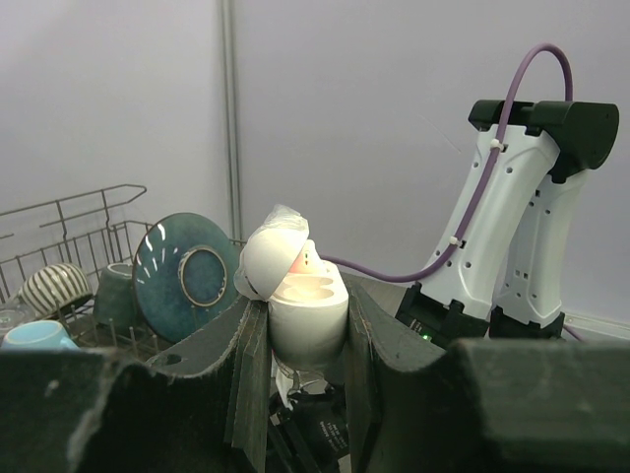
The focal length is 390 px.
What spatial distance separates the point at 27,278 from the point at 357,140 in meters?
0.68

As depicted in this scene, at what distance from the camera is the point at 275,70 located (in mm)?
906

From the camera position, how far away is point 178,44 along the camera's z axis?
83.5cm

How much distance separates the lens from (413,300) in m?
0.38

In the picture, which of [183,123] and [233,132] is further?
[233,132]

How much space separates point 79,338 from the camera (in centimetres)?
61.8

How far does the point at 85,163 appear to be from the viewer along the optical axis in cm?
70.8

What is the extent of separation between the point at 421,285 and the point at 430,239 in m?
0.49

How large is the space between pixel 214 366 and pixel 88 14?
82.2 cm

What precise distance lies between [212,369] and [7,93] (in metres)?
0.74

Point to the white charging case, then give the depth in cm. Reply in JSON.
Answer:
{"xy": [308, 320], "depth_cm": 11.0}

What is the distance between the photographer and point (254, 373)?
3.73 inches

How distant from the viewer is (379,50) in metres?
0.78

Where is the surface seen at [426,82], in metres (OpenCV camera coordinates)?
(0.218, -0.308, 0.758)

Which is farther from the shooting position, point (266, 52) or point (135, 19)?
point (266, 52)

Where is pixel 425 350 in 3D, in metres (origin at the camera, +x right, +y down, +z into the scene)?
(0.022, 0.023, 0.078)

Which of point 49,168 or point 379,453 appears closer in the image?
point 379,453

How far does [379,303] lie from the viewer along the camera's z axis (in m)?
0.81
